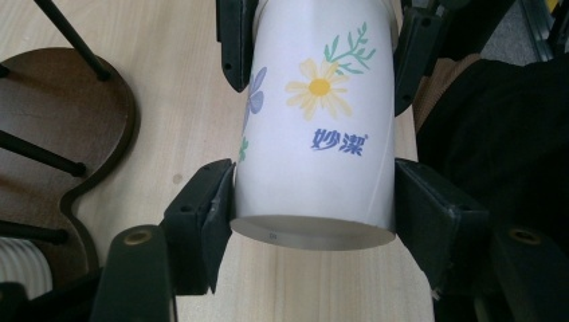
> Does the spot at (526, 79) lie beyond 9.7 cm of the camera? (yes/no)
Yes.
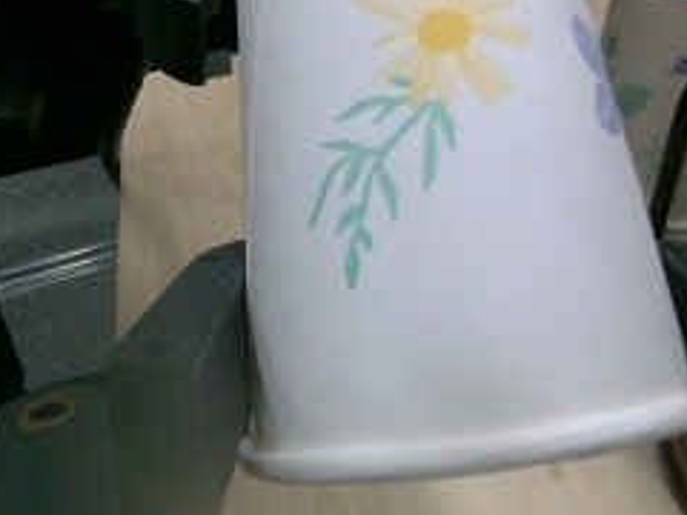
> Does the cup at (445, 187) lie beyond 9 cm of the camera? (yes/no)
No.
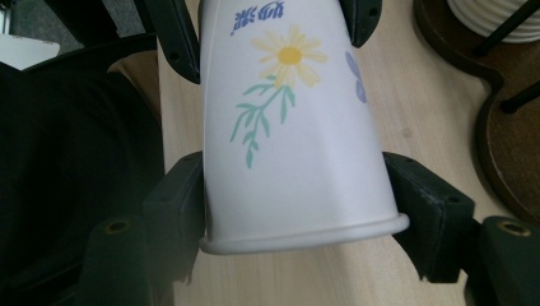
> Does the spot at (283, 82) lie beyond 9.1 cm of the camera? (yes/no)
No.
